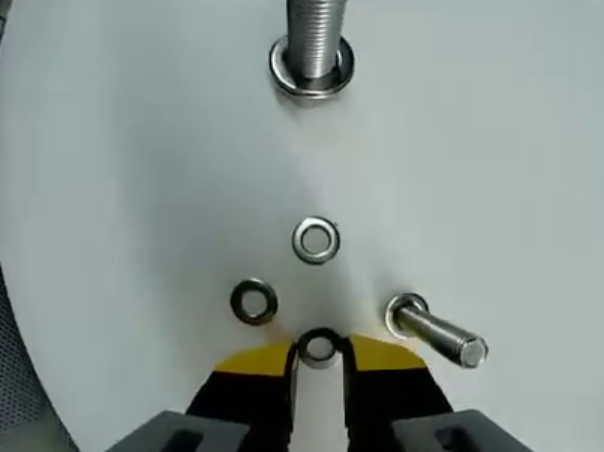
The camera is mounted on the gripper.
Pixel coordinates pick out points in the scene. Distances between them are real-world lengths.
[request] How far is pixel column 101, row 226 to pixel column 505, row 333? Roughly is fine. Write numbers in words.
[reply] eight inches
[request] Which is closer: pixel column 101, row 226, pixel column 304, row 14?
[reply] pixel column 304, row 14
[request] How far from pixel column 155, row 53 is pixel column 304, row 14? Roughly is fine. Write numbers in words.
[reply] four inches
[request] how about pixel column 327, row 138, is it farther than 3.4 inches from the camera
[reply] yes
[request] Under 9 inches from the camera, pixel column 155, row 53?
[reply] yes
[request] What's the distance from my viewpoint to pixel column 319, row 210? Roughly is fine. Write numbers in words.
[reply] five inches
